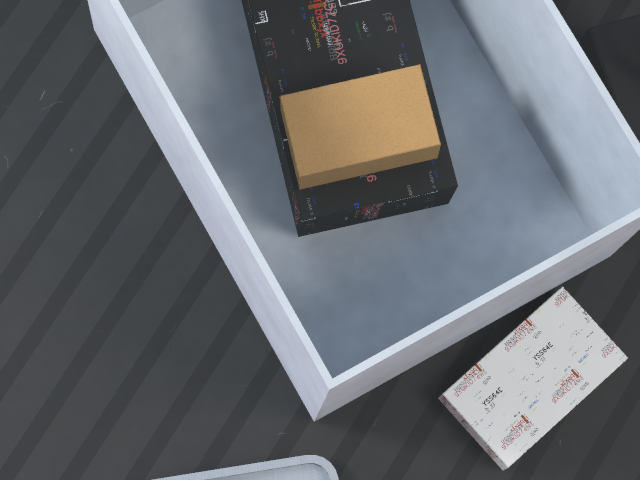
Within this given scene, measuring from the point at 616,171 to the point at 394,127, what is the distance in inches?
7.20

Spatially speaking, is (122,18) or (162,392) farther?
(162,392)

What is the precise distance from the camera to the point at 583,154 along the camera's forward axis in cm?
144.1

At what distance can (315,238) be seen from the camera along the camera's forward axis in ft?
4.978

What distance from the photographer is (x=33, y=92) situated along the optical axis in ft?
5.034

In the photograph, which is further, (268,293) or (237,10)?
(237,10)

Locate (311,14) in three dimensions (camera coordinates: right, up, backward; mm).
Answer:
(-7, 193, -1490)

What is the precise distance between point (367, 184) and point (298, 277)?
0.110m

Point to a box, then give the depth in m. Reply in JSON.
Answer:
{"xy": [533, 378], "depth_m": 1.474}

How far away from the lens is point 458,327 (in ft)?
4.498

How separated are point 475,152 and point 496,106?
0.154 ft

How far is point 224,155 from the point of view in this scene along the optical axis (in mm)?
1529

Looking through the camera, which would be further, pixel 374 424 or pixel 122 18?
pixel 374 424

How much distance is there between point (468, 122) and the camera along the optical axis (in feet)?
5.075

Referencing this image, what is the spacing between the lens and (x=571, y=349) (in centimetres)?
148.1

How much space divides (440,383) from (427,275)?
0.311 feet

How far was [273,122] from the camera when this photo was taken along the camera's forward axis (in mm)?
1509

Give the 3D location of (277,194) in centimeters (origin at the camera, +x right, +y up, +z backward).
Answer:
(-3.7, 4.0, -152.4)
